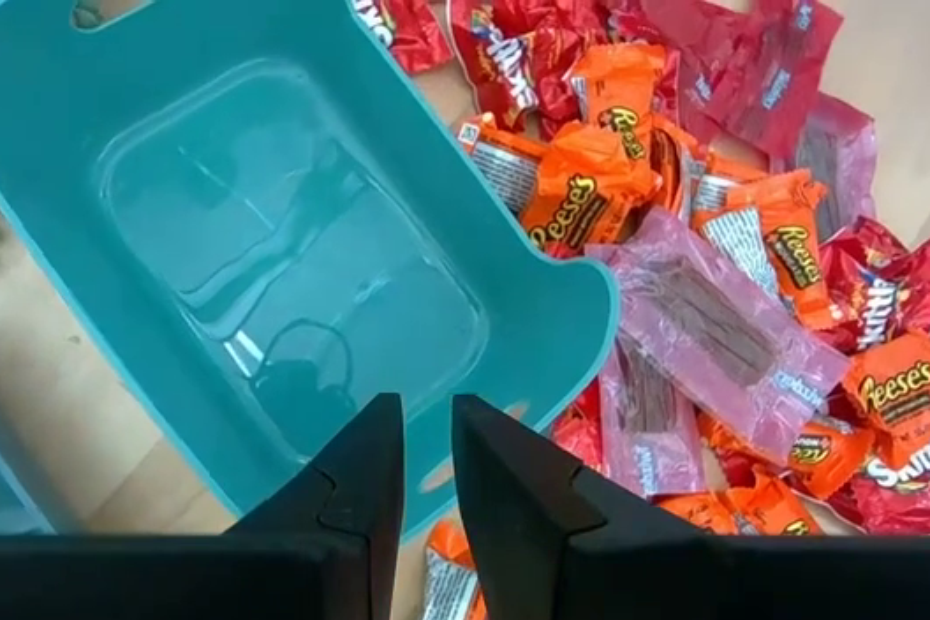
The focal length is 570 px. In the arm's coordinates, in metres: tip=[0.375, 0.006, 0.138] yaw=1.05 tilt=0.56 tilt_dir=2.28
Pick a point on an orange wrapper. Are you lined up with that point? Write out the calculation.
Orange wrapper: pixel (596, 184)
Spot straight below the gripper: (341, 422)
Gap right in the picture ≈ 0.105 m
Gap up in the picture ≈ 0.101 m
Picture right, in the arm's axes = (cos(yaw), sin(yaw)) = (cos(1.05), sin(1.05)) = (0.498, 0.867)
Picture up, in the arm's axes = (-sin(yaw), cos(yaw)) = (-0.867, 0.498)
Move = gap right · picture right + gap up · picture up = 0.105 · (0.498, 0.867) + 0.101 · (-0.867, 0.498) = (-0.035, 0.141) m
New position = tip + move = (0.375, 0.006) + (-0.035, 0.141) = (0.340, 0.147) m
Distance to move = √((-0.035)² + 0.141²) = 0.145 m
Lined up (within 0.02 m)? 0.145 ≥ 0.02, so no
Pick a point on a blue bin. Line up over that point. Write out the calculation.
Blue bin: pixel (286, 256)
Spot straight below the gripper: (341, 422)
Gap right in the picture ≈ -0.025 m
Gap up in the picture ≈ 0.072 m
Picture right, in the arm's axes = (cos(yaw), sin(yaw)) = (cos(1.05), sin(1.05)) = (0.498, 0.867)
Picture up, in the arm's axes = (-sin(yaw), cos(yaw)) = (-0.867, 0.498)
Move = gap right · picture right + gap up · picture up = -0.025 · (0.498, 0.867) + 0.072 · (-0.867, 0.498) = (-0.075, 0.014) m
New position = tip + move = (0.375, 0.006) + (-0.075, 0.014) = (0.300, 0.020) m
Distance to move = √((-0.075)² + 0.014²) = 0.076 m
Lined up before the move (within 0.02 m)? 0.076 ≥ 0.02, so no
